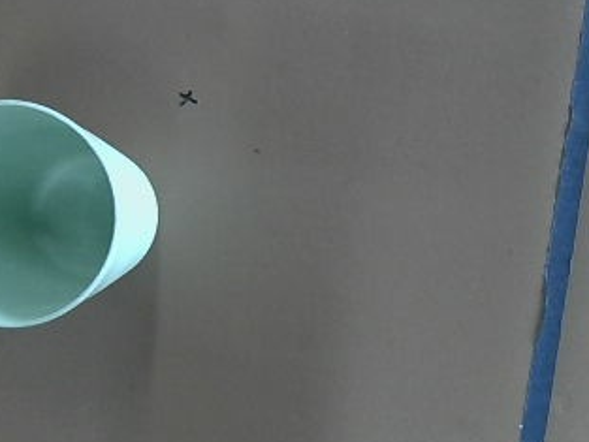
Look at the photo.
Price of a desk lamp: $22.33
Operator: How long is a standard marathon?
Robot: A standard marathon is about 42.2 kilometres long.
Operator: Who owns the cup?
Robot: Can't tell from the photo
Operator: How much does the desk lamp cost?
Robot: $22.33
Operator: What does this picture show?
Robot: A pale green cup sits on a plain brownish-grey surface with a small black x mark and a strip of blue tape.
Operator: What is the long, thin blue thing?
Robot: A strip of blue tape
Operator: Distance between pixel (264, 307) and the green cup at (25, 211) please
Roughly is fine. Don't use digits.
Robot: Eleven centimetres
